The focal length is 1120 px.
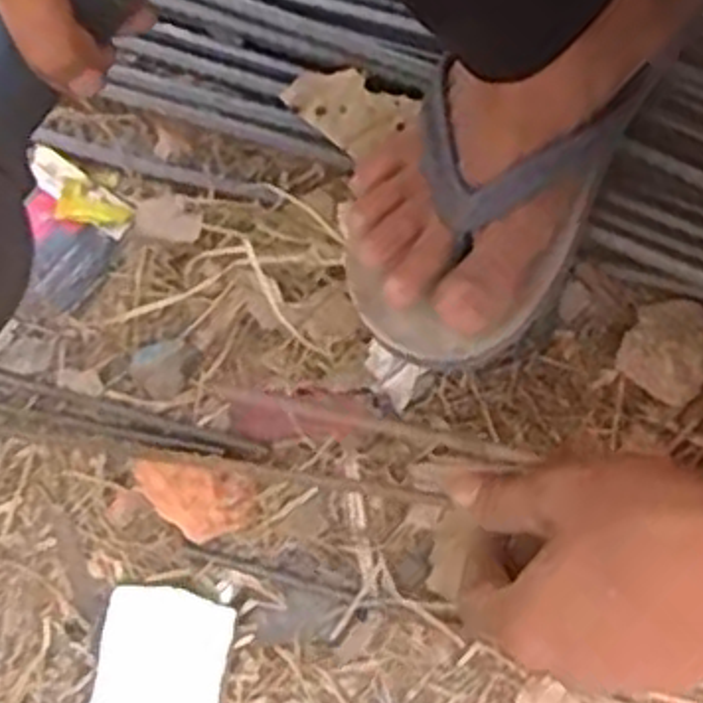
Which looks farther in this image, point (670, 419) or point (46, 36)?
point (670, 419)

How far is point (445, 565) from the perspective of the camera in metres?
0.492

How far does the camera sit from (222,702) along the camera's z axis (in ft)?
1.584

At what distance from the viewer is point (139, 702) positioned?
48.8cm

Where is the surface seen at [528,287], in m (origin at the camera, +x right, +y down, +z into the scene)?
(0.077, -0.028, 0.479)

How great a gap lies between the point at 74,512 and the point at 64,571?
28 millimetres

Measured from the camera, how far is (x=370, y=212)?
0.498m

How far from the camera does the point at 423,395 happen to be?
0.538 meters

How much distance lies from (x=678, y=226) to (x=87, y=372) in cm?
29.5

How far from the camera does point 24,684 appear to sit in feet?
1.653

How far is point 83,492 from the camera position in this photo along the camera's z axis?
53.9 cm

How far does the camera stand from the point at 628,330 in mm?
519

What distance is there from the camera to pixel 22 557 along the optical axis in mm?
535

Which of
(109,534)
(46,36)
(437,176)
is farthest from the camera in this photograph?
(109,534)

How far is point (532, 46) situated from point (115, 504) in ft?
0.920

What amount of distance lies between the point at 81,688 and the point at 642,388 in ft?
0.923

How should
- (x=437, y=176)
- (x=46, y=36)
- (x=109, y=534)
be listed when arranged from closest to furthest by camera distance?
1. (x=46, y=36)
2. (x=437, y=176)
3. (x=109, y=534)

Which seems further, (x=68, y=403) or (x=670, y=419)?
(x=68, y=403)

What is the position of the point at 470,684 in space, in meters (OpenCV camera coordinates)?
(0.051, 0.142, 0.479)

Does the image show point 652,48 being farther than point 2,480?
No

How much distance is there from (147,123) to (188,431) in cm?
17.6

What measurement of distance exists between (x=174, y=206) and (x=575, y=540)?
1.020 feet

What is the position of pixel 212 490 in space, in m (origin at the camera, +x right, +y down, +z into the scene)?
(-0.060, 0.061, 0.506)
